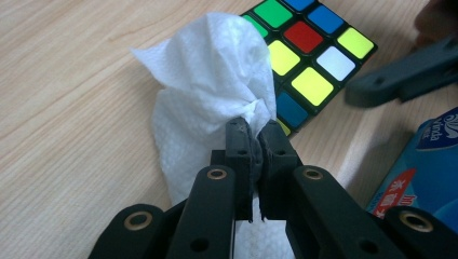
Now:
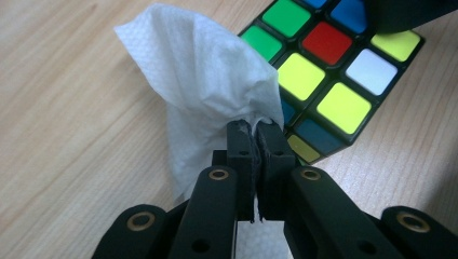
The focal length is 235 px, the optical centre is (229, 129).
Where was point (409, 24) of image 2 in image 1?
moved
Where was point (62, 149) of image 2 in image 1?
[28, 101]
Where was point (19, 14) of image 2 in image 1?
out of view
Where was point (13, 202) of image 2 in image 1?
out of view
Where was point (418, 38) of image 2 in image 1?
moved
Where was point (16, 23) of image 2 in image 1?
out of view
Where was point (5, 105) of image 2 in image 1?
out of view
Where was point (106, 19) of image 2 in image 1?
out of view
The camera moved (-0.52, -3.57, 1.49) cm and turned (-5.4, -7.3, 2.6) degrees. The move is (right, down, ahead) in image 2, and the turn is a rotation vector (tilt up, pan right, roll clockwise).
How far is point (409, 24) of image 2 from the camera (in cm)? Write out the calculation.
Match in image 1: it moved, so can't triangulate
Depth by eye ≈ 7.9 cm
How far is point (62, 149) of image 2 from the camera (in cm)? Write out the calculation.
Match in image 1: (28, 101)
Lens distortion: small
Without the rotation = (28, 101) rotated by (5.4, 7.3, -2.6) degrees = (71, 90)
Disparity in y = 90 - 149 = -59 px
Pixels from centre = 90 - 129 = -39 px
Depth = (focal length * move down - pixels from centre * move ahead) / disparity = (235 * (-3.57) - (-39) * 1.49) / (-59) = (-838.95 - (-58.11)) / (-59) = -780.84 / (-59) = 13.2 cm
